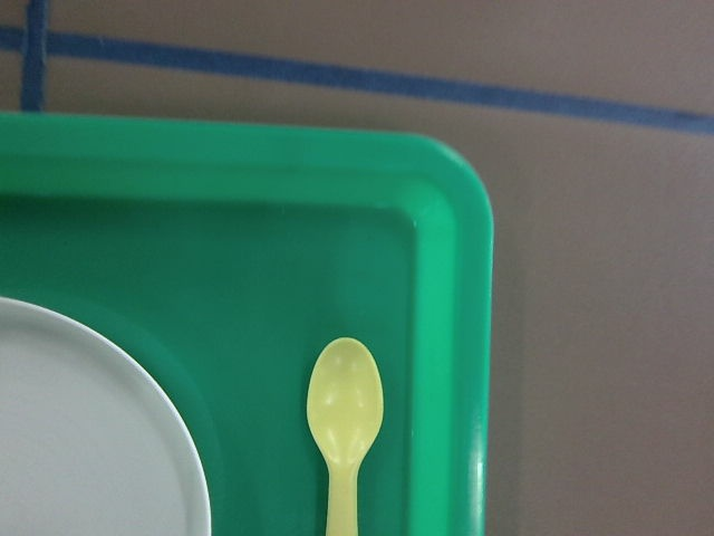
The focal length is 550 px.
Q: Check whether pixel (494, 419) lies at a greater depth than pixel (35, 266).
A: Yes
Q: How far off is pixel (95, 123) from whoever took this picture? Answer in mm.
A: 204mm
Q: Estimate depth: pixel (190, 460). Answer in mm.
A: 229mm
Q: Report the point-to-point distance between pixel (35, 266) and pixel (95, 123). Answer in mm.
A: 69mm
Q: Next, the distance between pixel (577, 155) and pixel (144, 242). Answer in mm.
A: 209mm
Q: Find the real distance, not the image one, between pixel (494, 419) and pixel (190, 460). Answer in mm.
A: 140mm
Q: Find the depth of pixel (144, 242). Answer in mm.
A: 233mm
